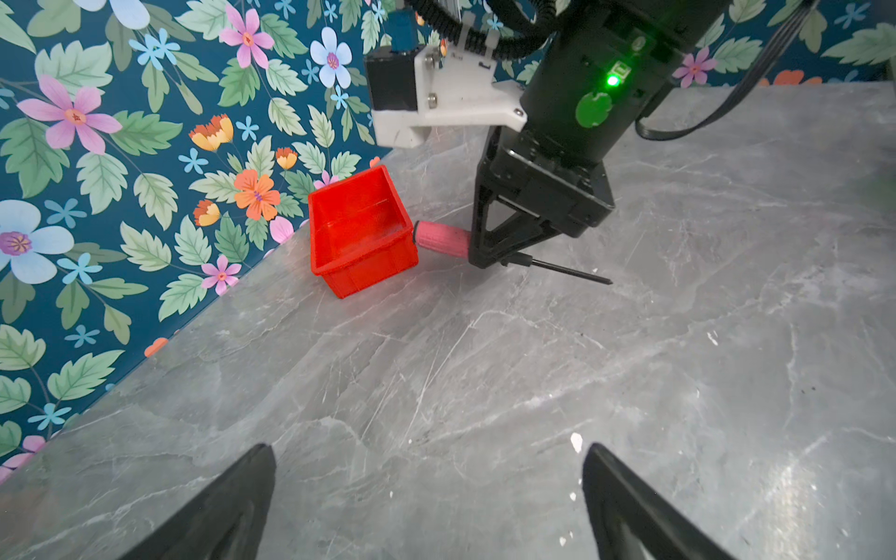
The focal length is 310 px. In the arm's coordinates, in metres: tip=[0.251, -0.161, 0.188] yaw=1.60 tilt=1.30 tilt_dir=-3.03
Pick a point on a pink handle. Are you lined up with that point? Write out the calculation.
Pink handle: pixel (440, 238)
Spot straight below the gripper: (508, 557)
Gap right in the image ≈ -0.010 m
Gap up in the image ≈ 0.166 m
Image right, in the arm's axes = (cos(yaw), sin(yaw)) = (cos(1.60), sin(1.60)) = (-0.029, 1.000)
Image up, in the arm's axes = (-sin(yaw), cos(yaw)) = (-1.000, -0.029)
Move = gap right × image right + gap up × image up = -0.010 × (-0.029, 1.000) + 0.166 × (-1.000, -0.029) = (-0.166, -0.015) m
Goal = tip + move = (0.251, -0.161) + (-0.166, -0.015) = (0.085, -0.176) m
Length of the move = √((-0.166)² + (-0.015)²) = 0.167 m
Lined up (within 0.02 m)? 0.167 ≥ 0.02, so no
